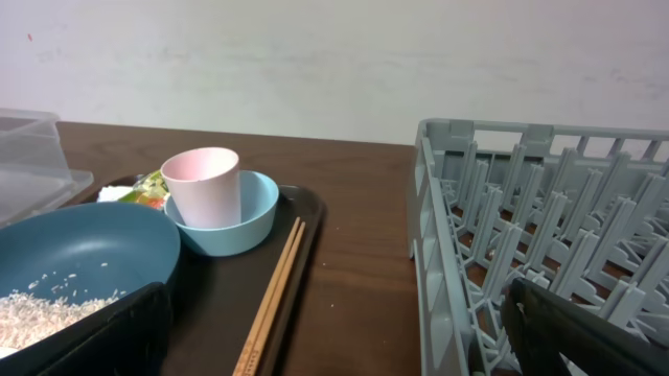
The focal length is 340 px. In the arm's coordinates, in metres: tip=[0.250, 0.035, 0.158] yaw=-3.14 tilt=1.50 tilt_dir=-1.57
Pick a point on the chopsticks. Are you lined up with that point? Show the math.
Chopsticks: at (274, 292)
Going straight down, the gripper lands: below the image
Gap right in the image ≈ -0.057 m
Gap up in the image ≈ 0.158 m
Image right, in the arm's axes = (cos(yaw), sin(yaw)) = (cos(-3.14), sin(-3.14)) = (-1.000, -0.002)
Image up, in the arm's axes = (-sin(yaw), cos(yaw)) = (0.002, -1.000)
Move = gap right * image right + gap up * image up = -0.057 * (-1.000, -0.002) + 0.158 * (0.002, -1.000) = (0.057, -0.158) m
New position = tip + move = (0.250, 0.035) + (0.057, -0.158) = (0.307, -0.123) m
Distance to move = sqrt(0.057^2 + (-0.158)^2) = 0.168 m
Lined up (within 0.02 m)? 0.168 >= 0.02, so no
